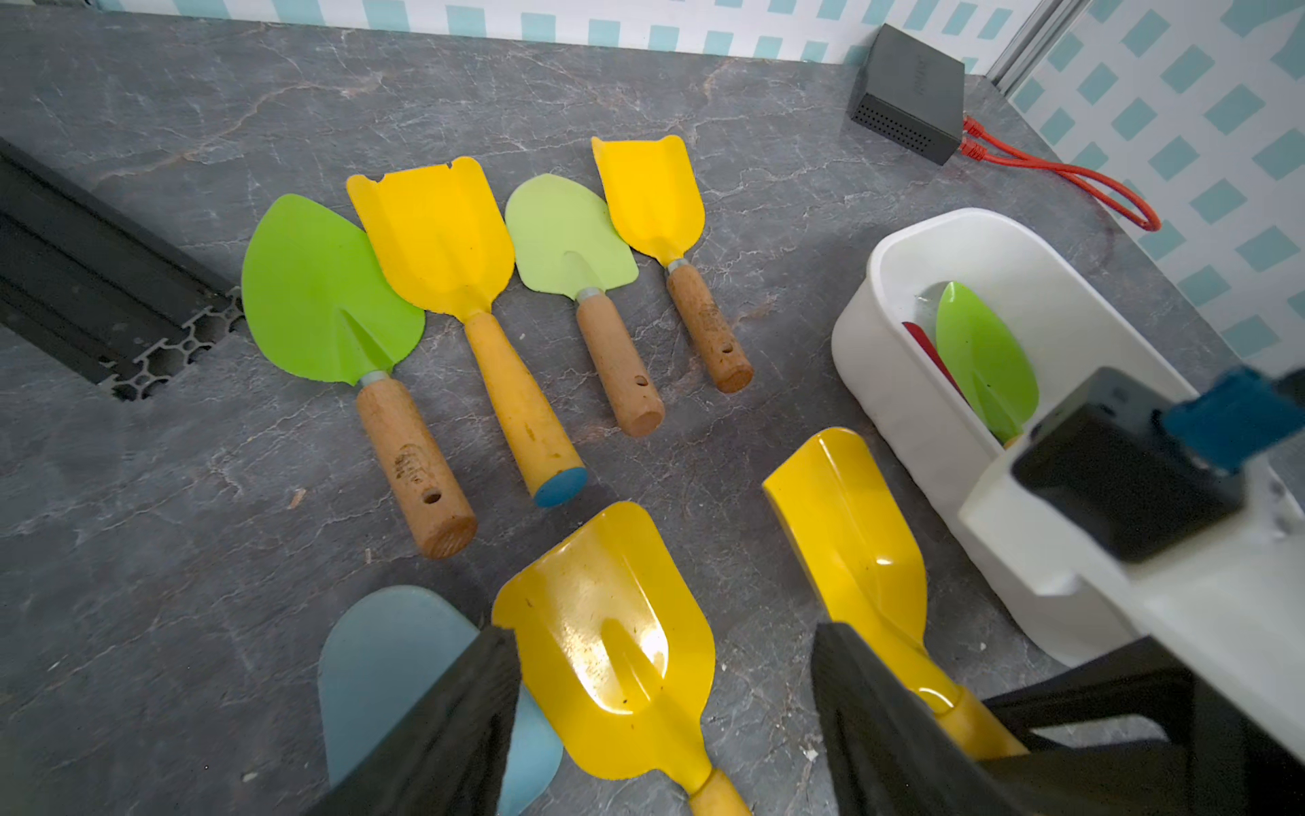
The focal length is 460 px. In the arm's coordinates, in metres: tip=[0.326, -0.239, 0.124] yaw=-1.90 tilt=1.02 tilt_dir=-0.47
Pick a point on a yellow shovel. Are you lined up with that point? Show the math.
Yellow shovel: pixel (600, 610)
Going straight down, the gripper lands at: (601, 667)
Gap right in the image ≈ -0.001 m
Gap up in the image ≈ 0.020 m
Image right, in the arm's axes = (cos(yaw), sin(yaw)) = (cos(-1.90), sin(-1.90)) = (-0.323, -0.946)
Image up, in the arm's axes = (-sin(yaw), cos(yaw)) = (0.946, -0.323)
Move = gap right · image right + gap up · image up = -0.001 · (-0.323, -0.946) + 0.020 · (0.946, -0.323) = (0.019, -0.006) m
New position = tip + move = (0.326, -0.239) + (0.019, -0.006) = (0.345, -0.245) m
Length of the move = √(0.019² + (-0.006)²) = 0.01992 m
Lined up (within 0.02 m)? 0.01992 < 0.02, so yes
